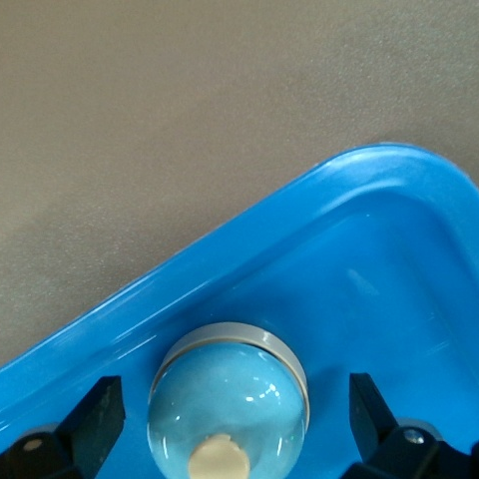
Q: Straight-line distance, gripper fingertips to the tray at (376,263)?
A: 77 millimeters
